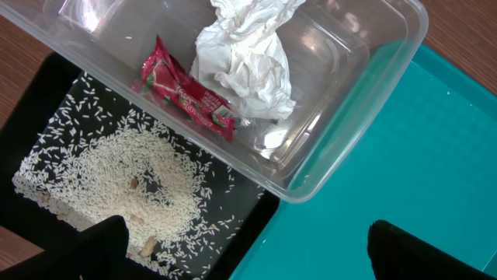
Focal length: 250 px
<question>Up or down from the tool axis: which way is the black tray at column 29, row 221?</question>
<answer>down</answer>
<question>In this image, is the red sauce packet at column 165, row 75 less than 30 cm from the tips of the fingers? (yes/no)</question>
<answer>Yes.</answer>
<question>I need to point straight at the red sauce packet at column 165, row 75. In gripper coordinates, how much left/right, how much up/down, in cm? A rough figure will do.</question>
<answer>left by 8 and up by 2</answer>
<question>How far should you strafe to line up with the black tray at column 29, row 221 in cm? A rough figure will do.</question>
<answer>left by 25</answer>
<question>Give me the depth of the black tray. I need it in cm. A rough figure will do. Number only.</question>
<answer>29</answer>
